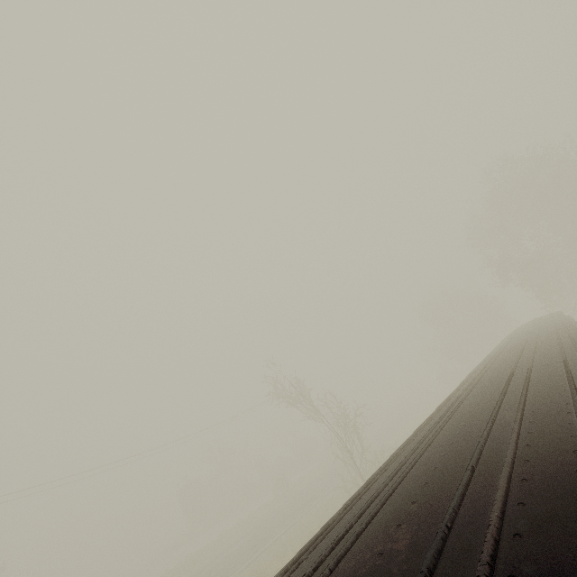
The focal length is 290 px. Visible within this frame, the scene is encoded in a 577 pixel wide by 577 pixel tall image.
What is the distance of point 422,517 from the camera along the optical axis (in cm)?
220

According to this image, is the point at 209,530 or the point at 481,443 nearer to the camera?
the point at 481,443

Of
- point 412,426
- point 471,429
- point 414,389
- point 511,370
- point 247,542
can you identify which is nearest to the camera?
point 471,429

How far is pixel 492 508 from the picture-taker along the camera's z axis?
1937mm

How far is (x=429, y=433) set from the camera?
463 centimetres

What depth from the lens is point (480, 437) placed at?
3150 mm

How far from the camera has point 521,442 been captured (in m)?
2.77

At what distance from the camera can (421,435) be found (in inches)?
199

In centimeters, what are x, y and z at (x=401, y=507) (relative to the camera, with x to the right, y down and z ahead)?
(99, 192, 253)

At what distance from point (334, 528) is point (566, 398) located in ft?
10.3

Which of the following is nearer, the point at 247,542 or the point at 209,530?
the point at 247,542

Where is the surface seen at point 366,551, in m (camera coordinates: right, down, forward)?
(0.58, 1.95, 2.14)

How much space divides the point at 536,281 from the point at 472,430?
3088 centimetres

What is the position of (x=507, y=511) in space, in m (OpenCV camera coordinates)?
(1.44, 1.47, 1.90)

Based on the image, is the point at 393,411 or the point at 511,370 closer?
the point at 511,370

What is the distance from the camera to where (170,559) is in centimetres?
3362

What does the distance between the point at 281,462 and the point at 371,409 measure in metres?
23.6

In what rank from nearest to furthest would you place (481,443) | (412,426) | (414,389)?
(481,443) → (412,426) → (414,389)

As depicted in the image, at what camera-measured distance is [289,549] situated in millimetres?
18234
